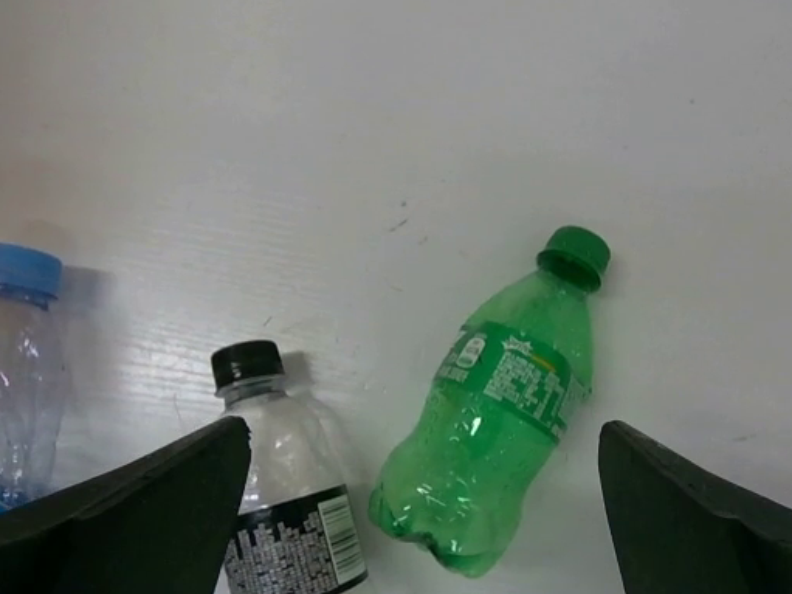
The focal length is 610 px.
[request] On which side of the black-capped bottle seen at (295,563) does the gripper appear in the picture, right or left?
[reply] right
[request] Is the green bottle seen at (501,408) positioned on the right or on the left of the black-capped bottle seen at (295,563), as seen in the image?
[reply] right
[request] To get the green bottle seen at (501,408) onto the black-capped bottle seen at (295,563), is the required image direction down or up?
[reply] down
[request] Is 100 mm forward too short, in the sense that the gripper's fingertips would stop short of the green bottle seen at (501,408)?
[reply] no
